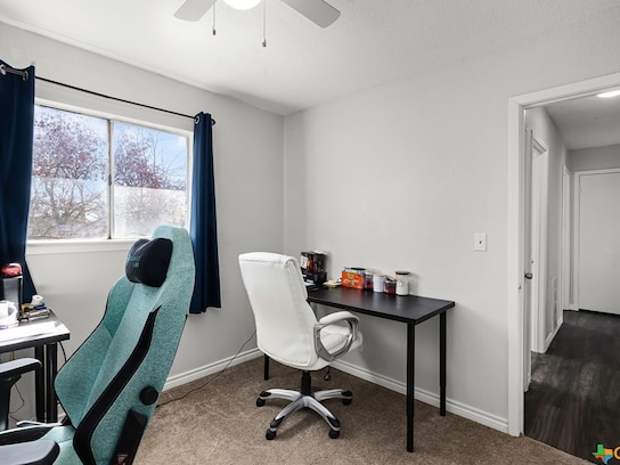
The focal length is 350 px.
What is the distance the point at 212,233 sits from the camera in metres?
2.85

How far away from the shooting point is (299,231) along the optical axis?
3.47 metres

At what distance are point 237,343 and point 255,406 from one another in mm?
833

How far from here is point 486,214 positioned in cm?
222

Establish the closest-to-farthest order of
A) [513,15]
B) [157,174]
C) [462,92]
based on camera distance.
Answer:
[513,15]
[462,92]
[157,174]

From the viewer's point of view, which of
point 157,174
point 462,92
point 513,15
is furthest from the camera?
point 157,174

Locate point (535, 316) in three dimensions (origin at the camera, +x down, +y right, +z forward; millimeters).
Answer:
(803, 2158, 3246)

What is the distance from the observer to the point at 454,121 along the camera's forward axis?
237cm

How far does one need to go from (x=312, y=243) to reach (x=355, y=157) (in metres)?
0.90

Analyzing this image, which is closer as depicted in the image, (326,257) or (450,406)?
(450,406)

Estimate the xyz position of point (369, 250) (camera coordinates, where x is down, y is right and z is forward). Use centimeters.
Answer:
(15, 50, 288)

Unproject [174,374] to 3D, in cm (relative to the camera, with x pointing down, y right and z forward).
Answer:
(111, -105, 277)

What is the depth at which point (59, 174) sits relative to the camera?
230cm

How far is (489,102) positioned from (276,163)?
2.00 m

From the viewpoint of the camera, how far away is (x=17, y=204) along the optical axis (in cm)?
203

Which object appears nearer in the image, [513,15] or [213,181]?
[513,15]

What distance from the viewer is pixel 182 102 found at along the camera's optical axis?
2.81 metres

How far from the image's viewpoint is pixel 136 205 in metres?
2.66

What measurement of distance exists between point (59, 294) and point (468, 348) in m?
2.65

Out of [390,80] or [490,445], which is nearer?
[490,445]

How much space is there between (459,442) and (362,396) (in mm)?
762

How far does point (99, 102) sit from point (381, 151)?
79.2 inches

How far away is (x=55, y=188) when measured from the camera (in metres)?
2.29
